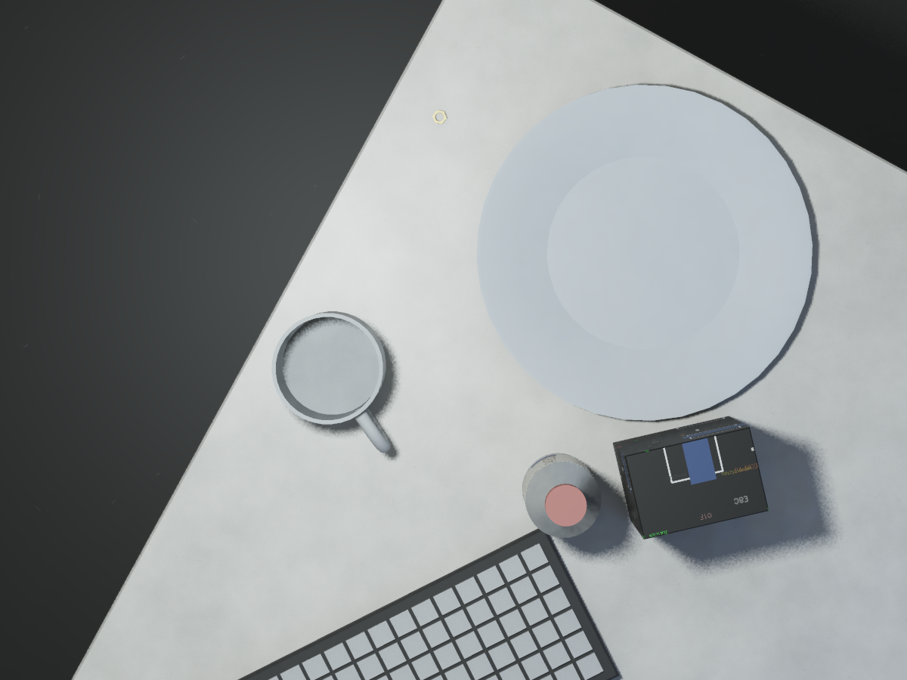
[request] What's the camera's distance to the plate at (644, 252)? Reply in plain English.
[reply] 2.18 meters, roughly.
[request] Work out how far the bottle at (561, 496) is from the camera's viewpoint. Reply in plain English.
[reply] It's 2.03 meters away.
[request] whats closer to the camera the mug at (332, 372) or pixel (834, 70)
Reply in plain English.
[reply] The mug at (332, 372).
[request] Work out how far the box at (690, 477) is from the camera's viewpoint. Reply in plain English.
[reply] Looks like 2.03 meters.
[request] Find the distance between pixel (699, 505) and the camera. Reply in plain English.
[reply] I'd estimate 2.03 meters.
